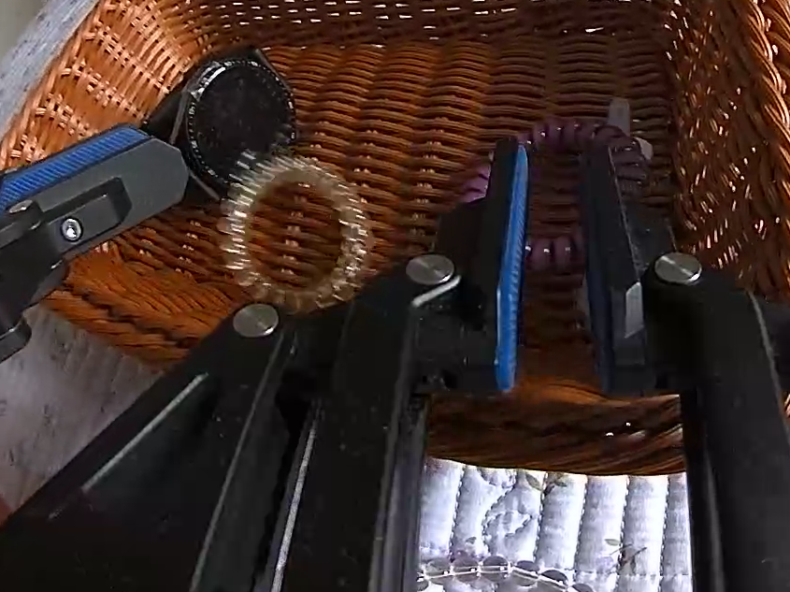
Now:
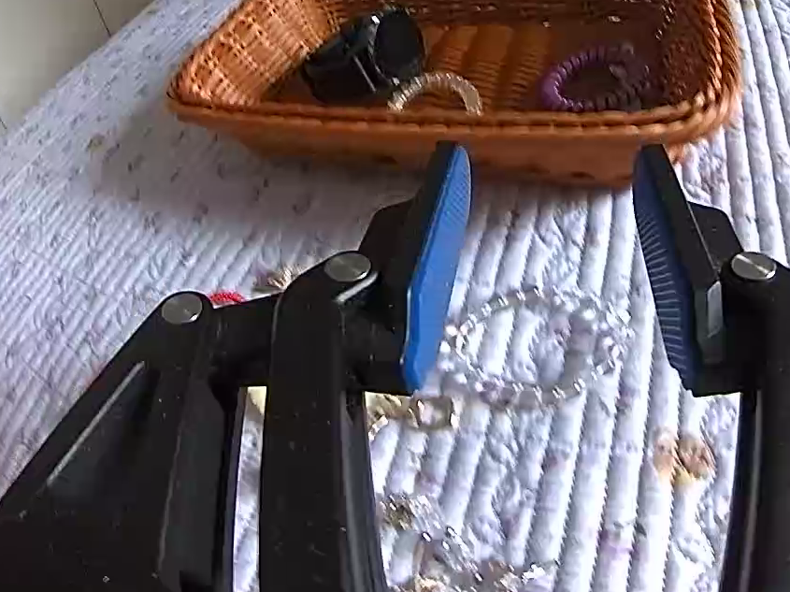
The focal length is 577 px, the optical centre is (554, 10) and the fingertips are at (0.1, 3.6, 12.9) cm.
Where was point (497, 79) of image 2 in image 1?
[406, 155]
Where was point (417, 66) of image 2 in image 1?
[277, 146]
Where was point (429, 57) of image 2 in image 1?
[310, 109]
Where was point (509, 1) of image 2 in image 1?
[429, 6]
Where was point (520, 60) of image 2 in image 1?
[440, 122]
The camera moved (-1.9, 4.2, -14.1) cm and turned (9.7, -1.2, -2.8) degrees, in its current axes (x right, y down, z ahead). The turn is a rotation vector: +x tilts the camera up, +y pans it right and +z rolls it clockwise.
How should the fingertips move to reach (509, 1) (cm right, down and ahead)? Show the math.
In image 1: (429, 6)
Lens distortion: small
Corrected for the turn = (429, 6) rotated by (-9.7, 1.2, 2.8) degrees = (438, 98)
Shift in y = 98 - 1 = 97 px
Pixels from centre = 98 - 10 = 88 px
Depth = (focal length × move down - pixels from centre × move ahead) / shift = (577 × 4.2 - 88 × (-14.1)) / 97 = (2423.4 - (-1240.8)) / 97 = 3664.2 / 97 = 37.8 cm
Right of the camera = (x - centre x) × depth / focal length = (509 - 554) × 37.8 / 577 = -2.9 cm
Down from the camera = (y - centre y) × depth / focal length = (1 - 10) × 37.8 / 577 = -0.6 cm
Offset = (right, down, depth) - fingertips = (-2.9, -0.6, 37.8) - (0.1, 3.6, 12.9) = (-3.0, -4.2, 24.9) cm
Would closing now pinch that exact spot? no
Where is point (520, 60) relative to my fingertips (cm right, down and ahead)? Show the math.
In image 1: (440, 122)
Lens distortion: small
Corrected for the turn = (440, 122) rotated by (-9.7, 1.2, 2.8) degrees = (439, 221)
Shift in y = 221 - 60 = 161 px
Pixels from centre = 221 - 10 = 211 px
Depth = (focal length × move down - pixels from centre × move ahead) / shift = (577 × 4.2 - 211 × (-14.1)) / 161 = (2423.4 - (-2975.1)) / 161 = 5398.5 / 161 = 33.5 cm
Right of the camera = (x - centre x) × depth / focal length = (520 - 554) × 33.5 / 577 = -2.0 cm
Down from the camera = (y - centre y) × depth / focal length = (60 - 10) × 33.5 / 577 = 2.9 cm
Offset = (right, down, depth) - fingertips = (-2.0, 2.9, 33.5) - (0.1, 3.6, 12.9) = (-2.1, -0.7, 20.6) cm
Would closing now pinch that exact spot? no
